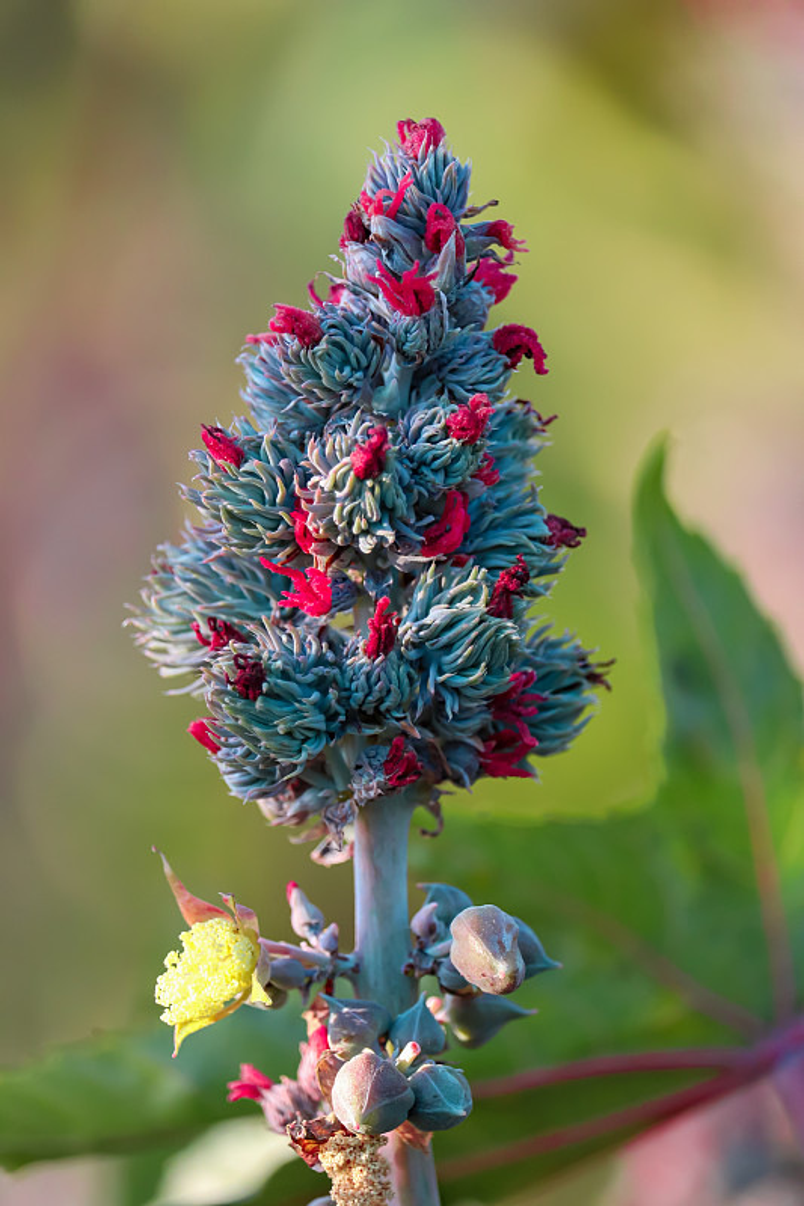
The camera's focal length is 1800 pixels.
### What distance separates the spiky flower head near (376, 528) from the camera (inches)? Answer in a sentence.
The range from the camera to the spiky flower head near (376, 528) is 7.7 in.

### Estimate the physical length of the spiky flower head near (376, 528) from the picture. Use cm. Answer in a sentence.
The overall length of the spiky flower head near (376, 528) works out to 8.3 cm.

